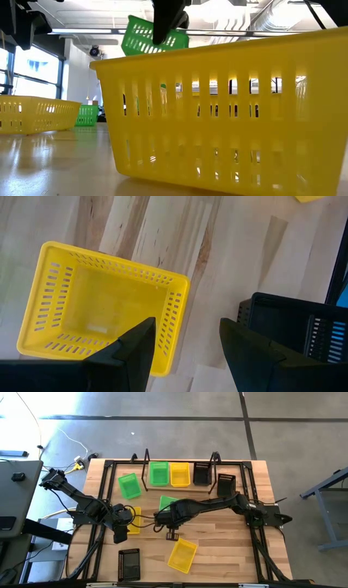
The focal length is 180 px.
depth reading for the surface at (11, 222): 22 centimetres.
the surface at (259, 310) range from camera: 27 centimetres.
lens-to-yellow basket at (101, 302) distance: 23 centimetres.
the surface at (154, 248) depth: 24 centimetres.
the surface at (185, 362) range from camera: 26 centimetres.
real distance the yellow basket at (101, 302) to the surface at (259, 310): 23 centimetres.
